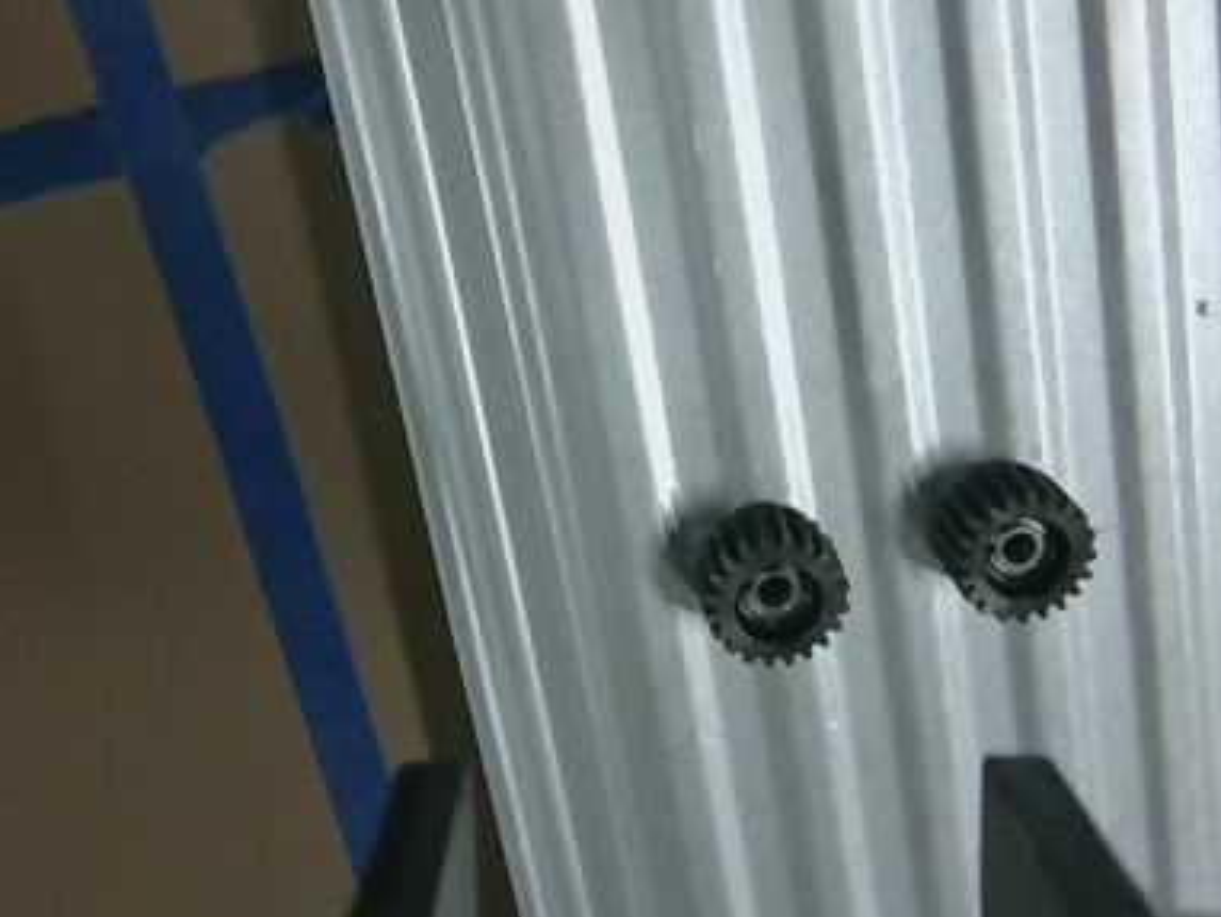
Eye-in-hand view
- The gear seen at (775,583): how wide? In m, please. Number only.
= 0.02
- Say the depth of the gear seen at (775,583). In m, please. Number only.
= 0.22
